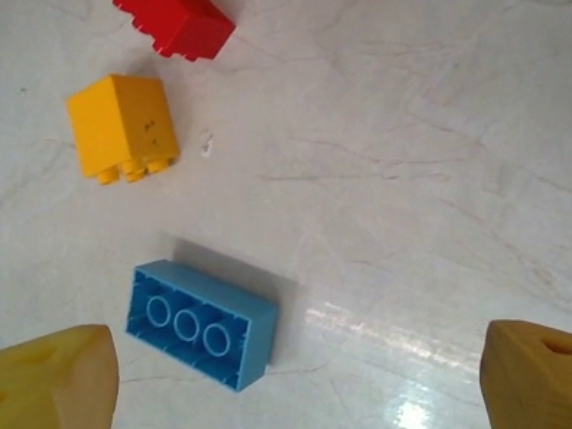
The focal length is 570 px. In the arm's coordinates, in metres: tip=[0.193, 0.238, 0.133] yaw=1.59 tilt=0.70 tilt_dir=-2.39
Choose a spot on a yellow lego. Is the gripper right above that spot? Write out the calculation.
Yellow lego: pixel (119, 117)
Spot straight below the gripper: (469, 251)
Gap right in the picture ~ -0.138 m
Gap up in the picture ~ 0.053 m
Picture right, in the arm's axes = (cos(yaw), sin(yaw)) = (cos(1.59), sin(1.59)) = (-0.019, 1.000)
Picture up, in the arm's axes = (-sin(yaw), cos(yaw)) = (-1.000, -0.019)
Move = gap right * picture right + gap up * picture up = -0.138 * (-0.019, 1.000) + 0.053 * (-1.000, -0.019) = (-0.050, -0.139) m
Goal = tip + move = (0.193, 0.238) + (-0.050, -0.139) = (0.143, 0.099) m
Distance to move = sqrt((-0.050)**2 + (-0.139)**2) = 0.148 m
Lined up (within 0.02 m)? 0.148 >= 0.02, so no
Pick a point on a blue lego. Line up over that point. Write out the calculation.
Blue lego: pixel (197, 318)
Spot straight below the gripper: (469, 251)
Gap right in the picture ~ -0.106 m
Gap up in the picture ~ -0.031 m
Picture right, in the arm's axes = (cos(yaw), sin(yaw)) = (cos(1.59), sin(1.59)) = (-0.019, 1.000)
Picture up, in the arm's axes = (-sin(yaw), cos(yaw)) = (-1.000, -0.019)
Move = gap right * picture right + gap up * picture up = -0.106 * (-0.019, 1.000) + (-0.031) * (-1.000, -0.019) = (0.033, -0.105) m
Goal = tip + move = (0.193, 0.238) + (0.033, -0.105) = (0.226, 0.133) m
Distance to move = sqrt(0.033**2 + (-0.105)**2) = 0.110 m
Already lined up (within 0.02 m)? 0.110 >= 0.02, so no
